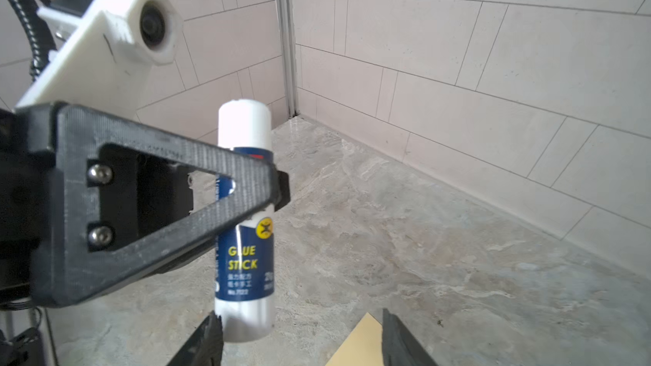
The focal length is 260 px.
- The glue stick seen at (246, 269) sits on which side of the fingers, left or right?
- left
